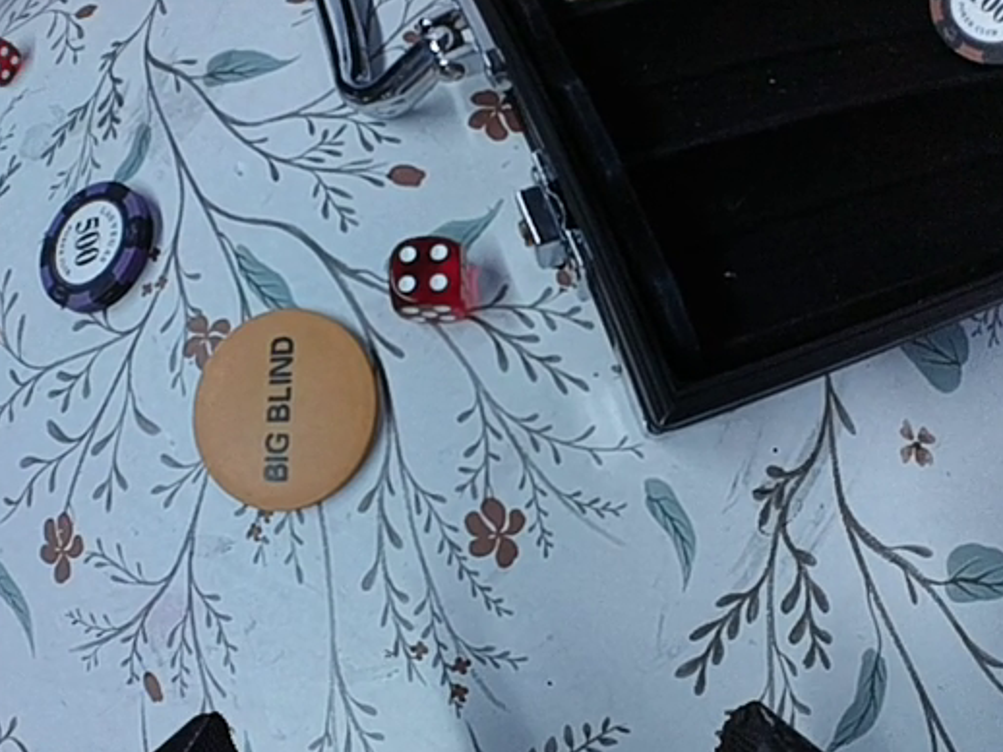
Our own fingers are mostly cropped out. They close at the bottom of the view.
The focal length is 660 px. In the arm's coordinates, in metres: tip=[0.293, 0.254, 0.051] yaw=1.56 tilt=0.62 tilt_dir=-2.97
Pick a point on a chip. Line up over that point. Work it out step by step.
Chip: at (103, 237)
Where the gripper would land: (506, 683)
Error right in the image ≈ -0.109 m
Error up in the image ≈ 0.117 m
Image right, in the arm's axes = (cos(yaw), sin(yaw)) = (cos(1.56), sin(1.56)) = (0.011, 1.000)
Image up, in the arm's axes = (-sin(yaw), cos(yaw)) = (-1.000, 0.011)
Move = error right × image right + error up × image up = -0.109 × (0.011, 1.000) + 0.117 × (-1.000, 0.011) = (-0.118, -0.108) m
Goal = tip + move = (0.293, 0.254) + (-0.118, -0.108) = (0.175, 0.146) m
Distance to move = √((-0.118)² + (-0.108)²) = 0.160 m
Lined up to begin with (within 0.02 m)? 0.160 ≥ 0.02, so no
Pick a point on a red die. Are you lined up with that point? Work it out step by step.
Red die: at (425, 266)
Where the gripper would land: (506, 683)
Error right in the image ≈ -0.013 m
Error up in the image ≈ 0.091 m
Image right, in the arm's axes = (cos(yaw), sin(yaw)) = (cos(1.56), sin(1.56)) = (0.011, 1.000)
Image up, in the arm's axes = (-sin(yaw), cos(yaw)) = (-1.000, 0.011)
Move = error right × image right + error up × image up = -0.013 × (0.011, 1.000) + 0.091 × (-1.000, 0.011) = (-0.091, -0.012) m
Goal = tip + move = (0.293, 0.254) + (-0.091, -0.012) = (0.202, 0.242) m
Distance to move = √((-0.091)² + (-0.012)²) = 0.092 m
Lined up (within 0.02 m)? 0.092 ≥ 0.02, so no
